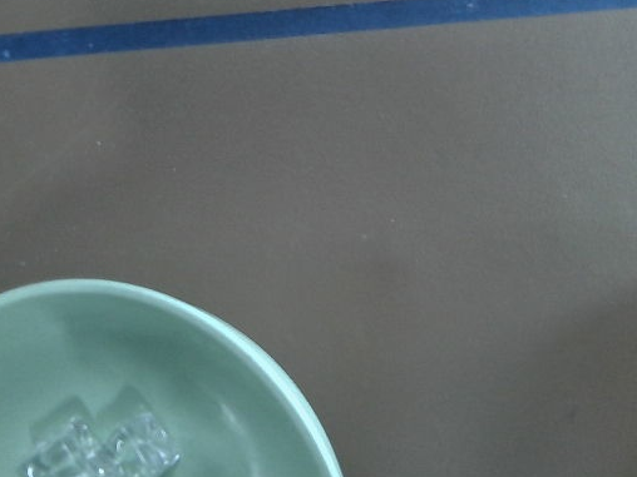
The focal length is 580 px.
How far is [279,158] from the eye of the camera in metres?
0.21

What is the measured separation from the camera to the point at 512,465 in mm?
214

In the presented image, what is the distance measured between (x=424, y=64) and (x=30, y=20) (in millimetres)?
142

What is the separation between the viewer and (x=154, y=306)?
0.612 ft

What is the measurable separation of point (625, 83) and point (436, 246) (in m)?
0.09

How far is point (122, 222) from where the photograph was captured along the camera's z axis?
207 millimetres

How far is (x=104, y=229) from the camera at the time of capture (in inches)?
8.13

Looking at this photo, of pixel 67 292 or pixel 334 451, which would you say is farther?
pixel 334 451

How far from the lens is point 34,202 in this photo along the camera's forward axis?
0.20 meters

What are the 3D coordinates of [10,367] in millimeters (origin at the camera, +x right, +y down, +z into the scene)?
(-98, 41, 183)

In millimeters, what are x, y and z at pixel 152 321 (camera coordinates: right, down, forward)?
(-54, 27, 188)

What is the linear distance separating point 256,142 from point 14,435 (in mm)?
127

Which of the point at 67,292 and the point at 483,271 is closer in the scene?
the point at 67,292

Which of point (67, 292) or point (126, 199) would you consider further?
point (126, 199)

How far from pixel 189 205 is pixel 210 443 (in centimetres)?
8.2

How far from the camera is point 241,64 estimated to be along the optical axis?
8.08 inches

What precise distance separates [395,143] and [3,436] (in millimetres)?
165

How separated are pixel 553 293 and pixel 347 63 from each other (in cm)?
11.1

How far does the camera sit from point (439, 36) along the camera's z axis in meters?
0.21

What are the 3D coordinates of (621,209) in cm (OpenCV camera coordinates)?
(10.8, -1.0, 21.1)

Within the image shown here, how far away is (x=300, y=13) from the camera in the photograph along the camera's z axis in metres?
0.20
